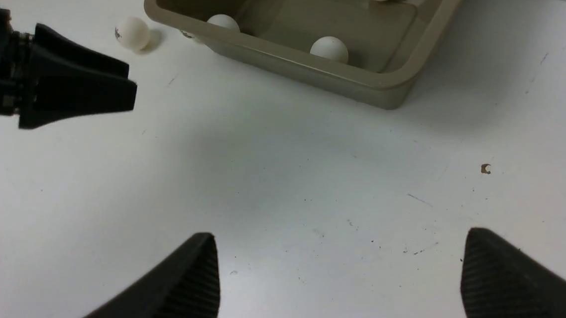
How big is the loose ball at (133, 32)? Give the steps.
Physical span ≈ 3.8 cm
Edges: (122, 44), (144, 22)
Apparent span = √((144 - 122)² + (44 - 22)²) = 31 px
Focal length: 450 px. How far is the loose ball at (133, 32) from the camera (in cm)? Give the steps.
Depth = focal length · physical span / apparent span = 450 · 3.8 / 31 = 55.2 cm
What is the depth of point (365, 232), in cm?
39.7
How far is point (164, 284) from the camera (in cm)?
8.8
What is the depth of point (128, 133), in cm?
51.5
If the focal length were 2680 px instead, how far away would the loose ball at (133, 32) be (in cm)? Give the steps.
Depth = focal length · physical span / apparent span = 2680 · 3.8 / 31 = 328.5 cm
